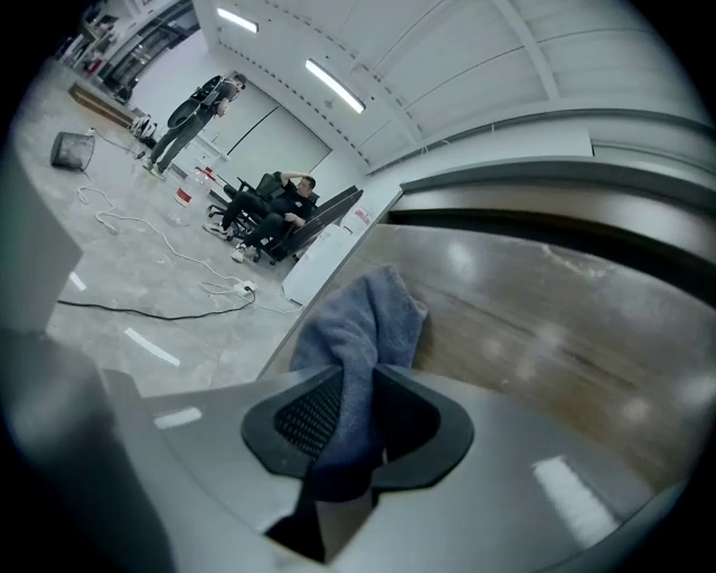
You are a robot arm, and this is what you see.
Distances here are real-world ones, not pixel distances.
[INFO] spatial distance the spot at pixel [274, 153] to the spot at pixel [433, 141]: 2.974 m
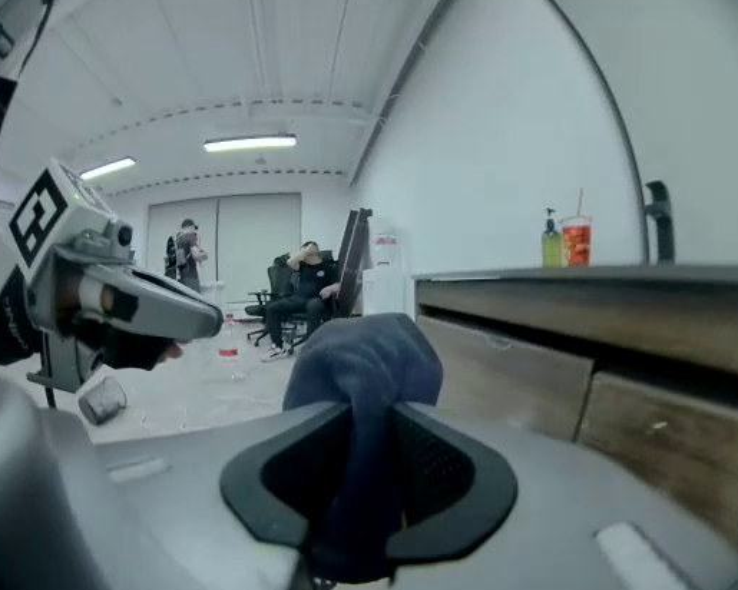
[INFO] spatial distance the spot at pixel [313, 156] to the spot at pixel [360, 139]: 0.922 m
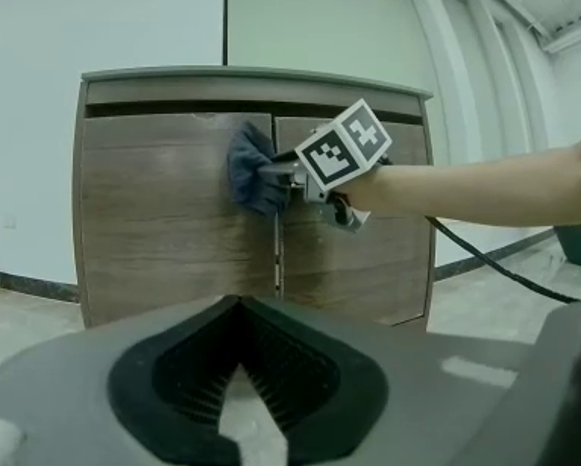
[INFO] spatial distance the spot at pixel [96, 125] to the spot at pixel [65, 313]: 0.857 m
